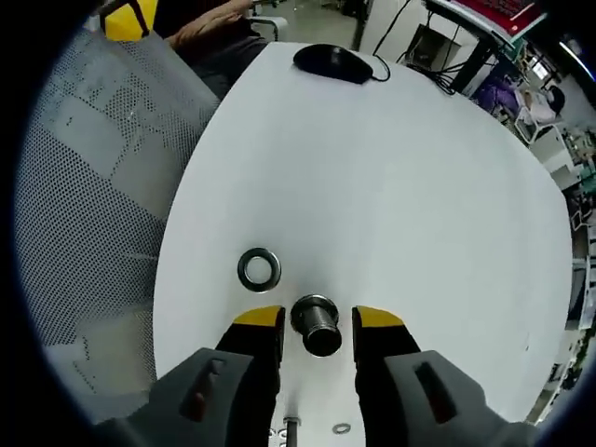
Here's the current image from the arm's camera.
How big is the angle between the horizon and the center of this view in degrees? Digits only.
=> 77
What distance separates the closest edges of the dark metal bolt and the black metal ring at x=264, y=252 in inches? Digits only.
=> 0.9
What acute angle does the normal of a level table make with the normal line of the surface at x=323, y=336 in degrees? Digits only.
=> 5
